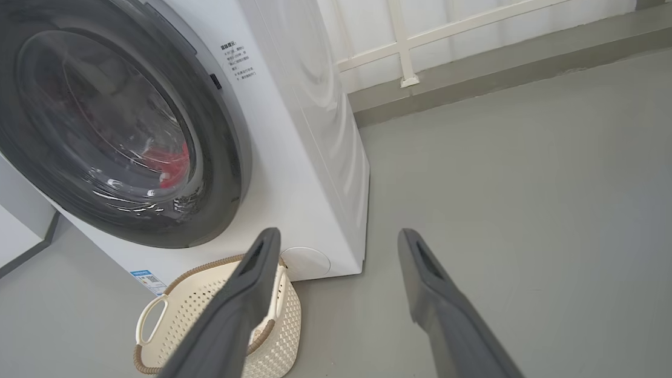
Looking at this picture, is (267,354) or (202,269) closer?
(267,354)

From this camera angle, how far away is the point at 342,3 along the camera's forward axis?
1064 millimetres

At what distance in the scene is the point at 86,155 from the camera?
1.756ft

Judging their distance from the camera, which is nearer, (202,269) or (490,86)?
(202,269)

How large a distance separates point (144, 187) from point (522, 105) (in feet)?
3.369

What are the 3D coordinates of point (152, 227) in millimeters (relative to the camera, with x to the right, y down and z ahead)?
(-347, 72, 546)

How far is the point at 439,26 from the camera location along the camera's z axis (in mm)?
1086

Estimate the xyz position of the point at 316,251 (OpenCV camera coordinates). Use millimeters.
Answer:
(-40, 122, 583)

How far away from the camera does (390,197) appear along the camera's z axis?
2.602ft

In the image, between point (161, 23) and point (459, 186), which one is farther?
point (459, 186)

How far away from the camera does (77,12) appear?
0.328m

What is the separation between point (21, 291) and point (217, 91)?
153.1 cm

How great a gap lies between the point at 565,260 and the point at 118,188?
0.812m

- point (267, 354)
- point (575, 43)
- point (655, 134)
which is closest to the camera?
point (267, 354)

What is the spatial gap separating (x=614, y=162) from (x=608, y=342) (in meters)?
0.401

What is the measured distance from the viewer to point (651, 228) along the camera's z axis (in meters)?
0.483

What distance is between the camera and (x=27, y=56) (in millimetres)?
397

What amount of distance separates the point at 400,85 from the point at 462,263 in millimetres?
814

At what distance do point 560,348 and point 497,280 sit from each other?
127mm

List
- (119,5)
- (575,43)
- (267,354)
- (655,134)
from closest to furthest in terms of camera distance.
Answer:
(119,5) → (267,354) → (655,134) → (575,43)

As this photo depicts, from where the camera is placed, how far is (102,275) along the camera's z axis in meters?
1.004

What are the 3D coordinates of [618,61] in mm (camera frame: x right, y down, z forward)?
(850, -384, 887)

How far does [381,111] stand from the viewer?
1.138 metres
